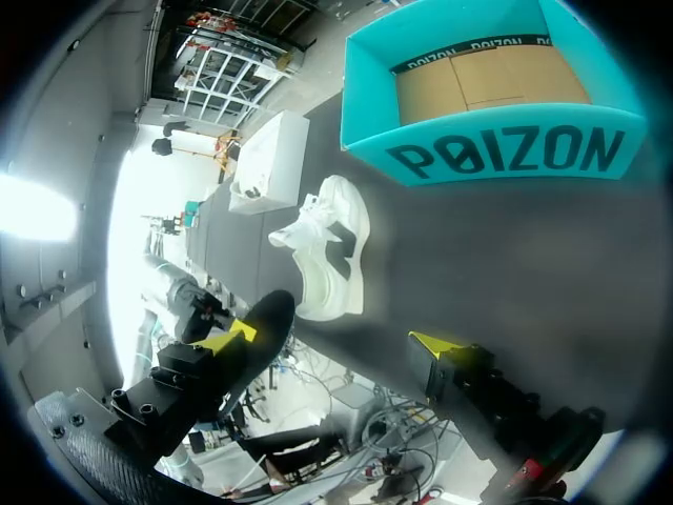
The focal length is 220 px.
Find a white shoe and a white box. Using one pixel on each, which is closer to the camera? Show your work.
White shoe: at (332, 295), depth ≈ 37.7 cm
White box: at (271, 195), depth ≈ 56.3 cm
Depths: 37.7 < 56.3
Answer: white shoe
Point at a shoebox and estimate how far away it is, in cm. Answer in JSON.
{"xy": [464, 89], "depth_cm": 25.1}
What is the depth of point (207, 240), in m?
1.671
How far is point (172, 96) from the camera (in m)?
3.135
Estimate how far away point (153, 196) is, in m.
3.366
